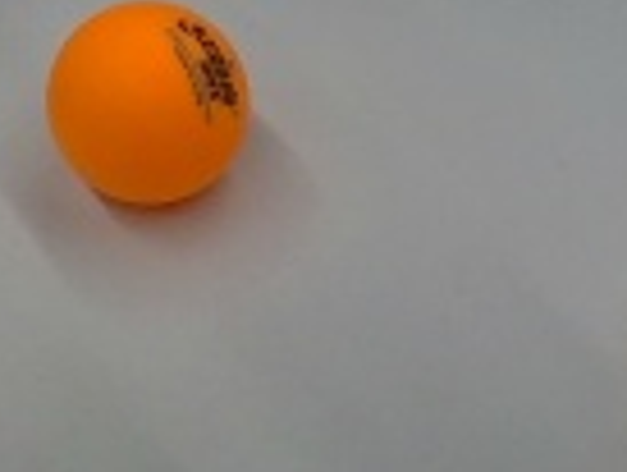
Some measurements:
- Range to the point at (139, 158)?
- 18.7 cm
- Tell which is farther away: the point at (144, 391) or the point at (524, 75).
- the point at (524, 75)
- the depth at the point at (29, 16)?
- 24.2 cm
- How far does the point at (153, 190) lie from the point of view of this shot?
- 19.3 cm
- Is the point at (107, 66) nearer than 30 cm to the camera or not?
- yes
